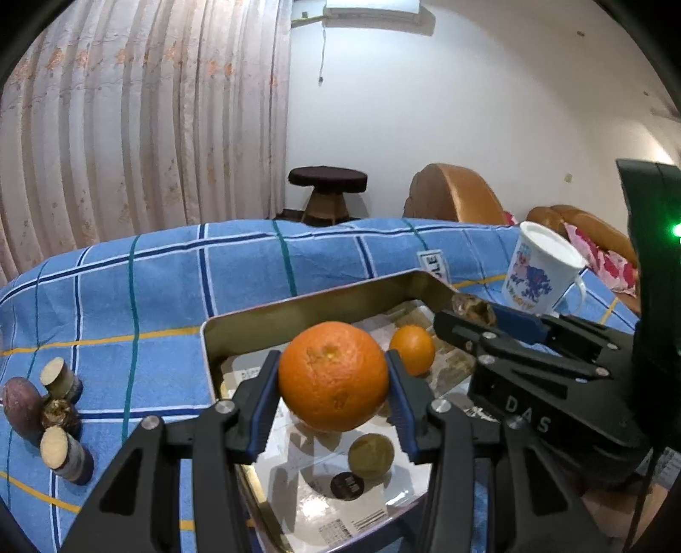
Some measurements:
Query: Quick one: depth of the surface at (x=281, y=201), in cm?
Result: around 230.8 cm
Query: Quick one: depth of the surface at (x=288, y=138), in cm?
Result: around 208.7 cm
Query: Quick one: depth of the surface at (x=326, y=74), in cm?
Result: around 170.8 cm
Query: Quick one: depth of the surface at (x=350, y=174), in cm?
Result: around 185.9 cm
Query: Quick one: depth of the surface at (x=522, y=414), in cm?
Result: around 6.3 cm
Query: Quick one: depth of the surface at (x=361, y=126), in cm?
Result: around 196.4 cm
